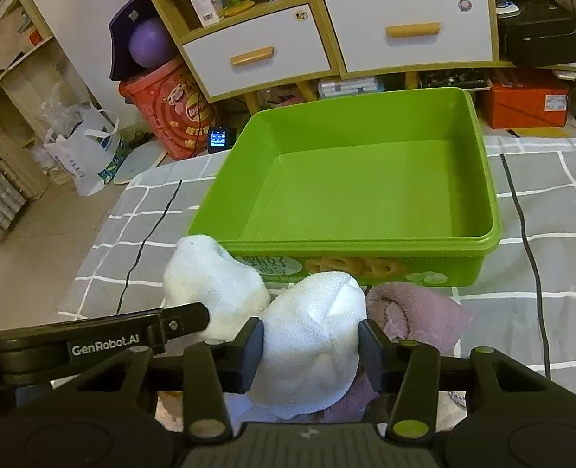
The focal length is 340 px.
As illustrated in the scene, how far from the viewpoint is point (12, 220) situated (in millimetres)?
1643

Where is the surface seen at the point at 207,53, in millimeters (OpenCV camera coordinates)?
(-222, -486, 826)

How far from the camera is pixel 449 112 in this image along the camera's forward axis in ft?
1.091

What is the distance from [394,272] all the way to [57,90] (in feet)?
5.336

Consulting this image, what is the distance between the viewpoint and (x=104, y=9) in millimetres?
1011

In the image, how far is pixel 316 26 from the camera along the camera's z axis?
0.706 m

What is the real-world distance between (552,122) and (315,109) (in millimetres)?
745

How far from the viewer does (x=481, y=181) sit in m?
0.233

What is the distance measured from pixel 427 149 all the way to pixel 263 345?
321 mm

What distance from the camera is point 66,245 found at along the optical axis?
4.076 ft

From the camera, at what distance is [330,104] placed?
37.8cm

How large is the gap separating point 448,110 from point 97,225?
4.187ft

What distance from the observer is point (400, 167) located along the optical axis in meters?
0.356

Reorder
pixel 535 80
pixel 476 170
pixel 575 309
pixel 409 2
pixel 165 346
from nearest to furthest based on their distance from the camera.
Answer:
pixel 165 346
pixel 575 309
pixel 476 170
pixel 409 2
pixel 535 80

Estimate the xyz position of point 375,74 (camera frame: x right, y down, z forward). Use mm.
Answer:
(212, -397, 776)

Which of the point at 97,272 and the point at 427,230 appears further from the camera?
the point at 97,272

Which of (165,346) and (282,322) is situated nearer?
(282,322)

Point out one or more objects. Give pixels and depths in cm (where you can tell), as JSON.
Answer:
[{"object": "green plastic bin", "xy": [487, 184], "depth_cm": 21.7}, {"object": "pink fluffy cloth", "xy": [417, 314]}]
